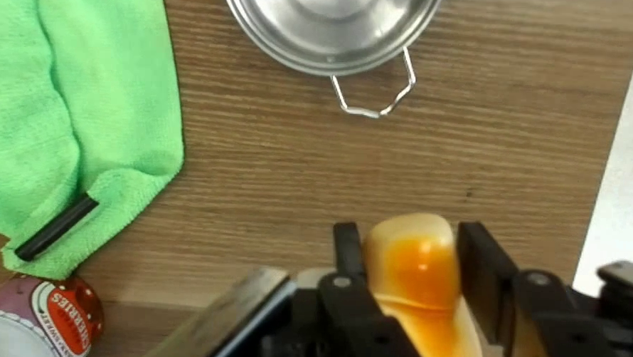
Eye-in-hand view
Question: Point (35, 12) — depth? (in meters) Leave out the unit.
Answer: 0.260

Question: Depth estimate for point (243, 26), please. (in meters) Leave out the unit.
Answer: 0.236

Question: How far is point (442, 63) from where the picture was taken? (in meters) Leave out the unit.
Answer: 0.265

Question: What is the distance between the camera and point (596, 38)? (in meters) Leave out the unit.
Answer: 0.257

Question: For point (318, 259) and point (264, 275), how much farther from the camera is the first? (in meters) Leave out the unit.
Answer: 0.175

